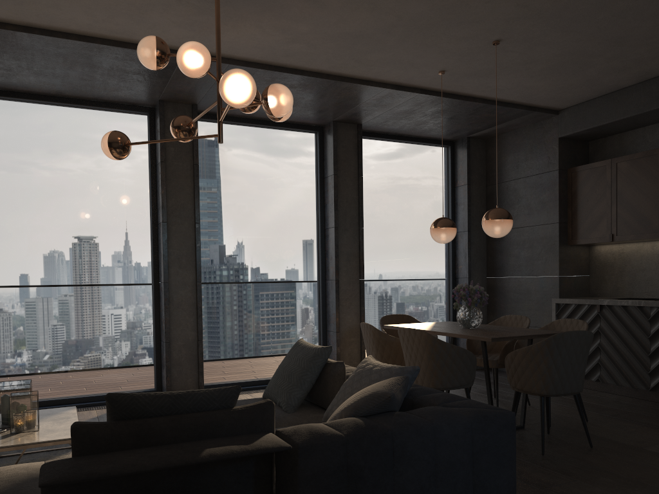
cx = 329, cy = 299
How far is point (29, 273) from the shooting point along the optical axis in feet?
17.8

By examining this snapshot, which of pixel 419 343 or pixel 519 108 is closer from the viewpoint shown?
pixel 419 343

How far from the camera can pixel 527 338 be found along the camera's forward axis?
13.7 ft

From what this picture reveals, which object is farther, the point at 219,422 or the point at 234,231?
the point at 234,231

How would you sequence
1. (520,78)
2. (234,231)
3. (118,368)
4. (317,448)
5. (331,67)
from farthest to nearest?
(234,231), (118,368), (520,78), (331,67), (317,448)

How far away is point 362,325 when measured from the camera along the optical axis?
4839 millimetres

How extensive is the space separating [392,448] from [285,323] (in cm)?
430

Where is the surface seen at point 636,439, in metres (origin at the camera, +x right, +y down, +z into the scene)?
(2.24, 1.02, 4.14)

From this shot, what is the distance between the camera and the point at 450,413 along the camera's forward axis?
2.54 meters

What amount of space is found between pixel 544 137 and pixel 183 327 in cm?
458

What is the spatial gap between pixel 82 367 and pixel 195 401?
3.88m

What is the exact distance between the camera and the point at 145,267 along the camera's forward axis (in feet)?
19.3

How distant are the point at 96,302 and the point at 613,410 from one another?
4978mm

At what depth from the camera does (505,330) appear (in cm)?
460

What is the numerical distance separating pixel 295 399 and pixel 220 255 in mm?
3038

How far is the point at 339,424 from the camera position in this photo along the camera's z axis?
237 cm

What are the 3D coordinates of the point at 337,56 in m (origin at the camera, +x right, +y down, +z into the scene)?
(0.07, -2.02, 4.72)

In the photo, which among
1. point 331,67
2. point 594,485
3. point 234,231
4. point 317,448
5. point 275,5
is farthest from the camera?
point 234,231

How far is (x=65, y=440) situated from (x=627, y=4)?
4585 millimetres

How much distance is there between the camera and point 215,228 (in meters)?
6.18

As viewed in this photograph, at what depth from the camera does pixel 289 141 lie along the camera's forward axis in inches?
257

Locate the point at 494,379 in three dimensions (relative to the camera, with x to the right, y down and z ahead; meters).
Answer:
(1.62, 0.78, 5.57)

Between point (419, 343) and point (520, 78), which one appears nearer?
point (419, 343)
